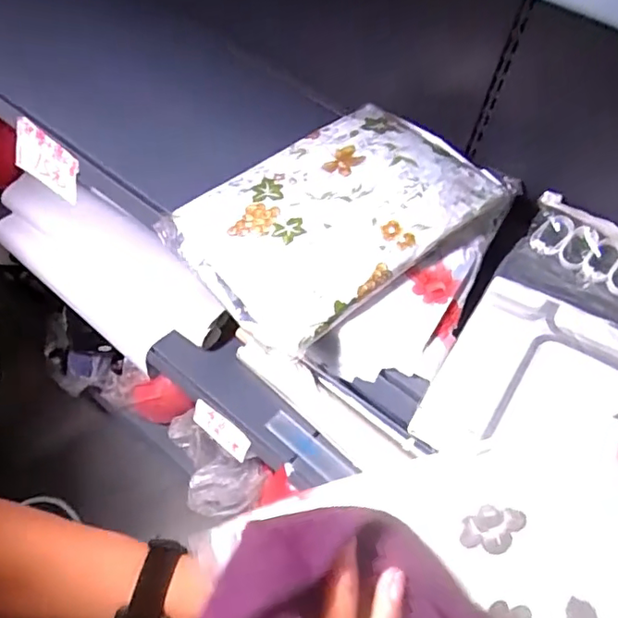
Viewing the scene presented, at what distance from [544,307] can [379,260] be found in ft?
0.641

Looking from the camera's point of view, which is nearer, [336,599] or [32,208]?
[336,599]

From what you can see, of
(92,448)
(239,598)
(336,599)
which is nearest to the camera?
(239,598)

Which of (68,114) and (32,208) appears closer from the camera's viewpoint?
(68,114)

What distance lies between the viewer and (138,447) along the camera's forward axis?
1.600 m

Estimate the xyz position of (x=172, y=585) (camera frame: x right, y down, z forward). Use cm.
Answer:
(-8.3, 16.7, 34.1)

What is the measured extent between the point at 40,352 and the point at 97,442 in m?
0.303

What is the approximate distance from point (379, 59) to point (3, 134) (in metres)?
0.981

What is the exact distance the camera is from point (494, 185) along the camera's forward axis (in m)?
0.653

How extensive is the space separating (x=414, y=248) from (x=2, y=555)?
17.98 inches

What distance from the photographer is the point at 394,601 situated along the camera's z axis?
28.5cm

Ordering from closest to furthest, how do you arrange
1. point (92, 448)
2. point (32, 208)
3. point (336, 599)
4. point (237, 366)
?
1. point (336, 599)
2. point (237, 366)
3. point (32, 208)
4. point (92, 448)

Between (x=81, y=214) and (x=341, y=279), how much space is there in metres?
0.833

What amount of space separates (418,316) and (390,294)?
0.038 metres

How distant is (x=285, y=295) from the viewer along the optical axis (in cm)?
59.1

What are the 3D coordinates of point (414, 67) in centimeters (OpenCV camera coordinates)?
(13.1, -29.7, 69.5)

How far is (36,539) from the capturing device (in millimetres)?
361

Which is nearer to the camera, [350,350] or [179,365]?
[350,350]

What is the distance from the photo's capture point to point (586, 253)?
67.4 centimetres

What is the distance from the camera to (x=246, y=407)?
1.055 m

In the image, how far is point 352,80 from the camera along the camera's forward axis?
0.724 m

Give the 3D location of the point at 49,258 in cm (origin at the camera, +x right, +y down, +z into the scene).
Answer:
(-59.0, -11.5, 128.1)

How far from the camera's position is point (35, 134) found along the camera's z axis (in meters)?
0.785
